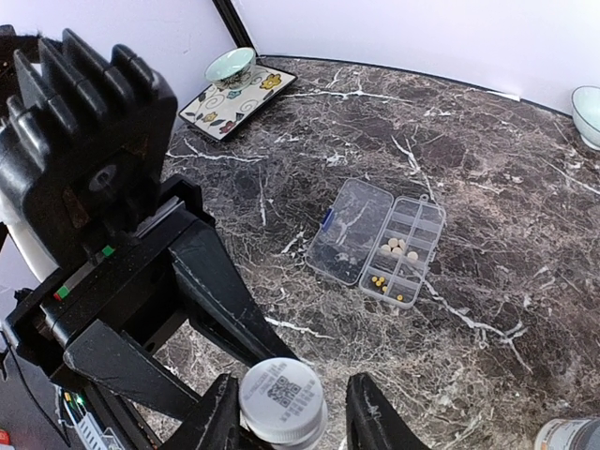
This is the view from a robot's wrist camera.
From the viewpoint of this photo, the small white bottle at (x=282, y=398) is 8.6 cm away.
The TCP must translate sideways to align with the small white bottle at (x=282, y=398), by 0.3 cm to the left.
